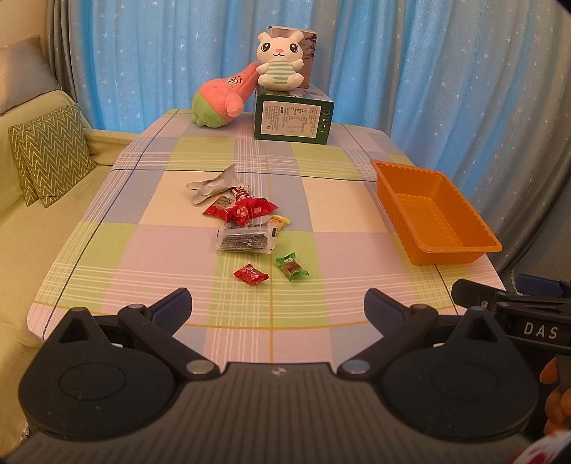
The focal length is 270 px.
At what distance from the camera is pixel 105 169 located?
1105 mm

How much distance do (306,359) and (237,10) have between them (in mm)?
1113

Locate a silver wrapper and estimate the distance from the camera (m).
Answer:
[214, 183], 0.480 m

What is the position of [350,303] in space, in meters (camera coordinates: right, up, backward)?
(0.099, -0.105, -0.344)

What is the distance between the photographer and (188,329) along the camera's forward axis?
0.944ft

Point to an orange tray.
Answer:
[434,234]

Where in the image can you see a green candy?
(291,267)

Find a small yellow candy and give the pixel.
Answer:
[280,220]

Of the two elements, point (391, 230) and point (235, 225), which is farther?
point (391, 230)

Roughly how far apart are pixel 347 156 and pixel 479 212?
900mm

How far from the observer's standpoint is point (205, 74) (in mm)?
923

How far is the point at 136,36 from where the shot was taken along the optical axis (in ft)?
2.820

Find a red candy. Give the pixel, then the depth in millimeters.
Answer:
(250, 275), 341 millimeters

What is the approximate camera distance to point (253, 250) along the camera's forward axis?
0.371 meters

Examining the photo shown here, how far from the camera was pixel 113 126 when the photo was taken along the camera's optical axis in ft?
3.933

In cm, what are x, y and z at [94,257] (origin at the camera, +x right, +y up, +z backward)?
(-28.3, -4.8, -33.9)

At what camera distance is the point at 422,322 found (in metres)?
0.078

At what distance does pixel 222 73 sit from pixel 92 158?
0.812 m

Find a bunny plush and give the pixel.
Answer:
(280, 60)

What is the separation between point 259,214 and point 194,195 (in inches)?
5.21

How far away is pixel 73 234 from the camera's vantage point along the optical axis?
1.189ft

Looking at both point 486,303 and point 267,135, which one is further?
point 267,135
